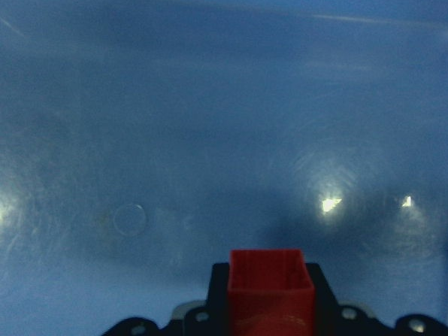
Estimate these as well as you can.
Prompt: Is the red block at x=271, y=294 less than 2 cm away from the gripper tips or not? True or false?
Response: False

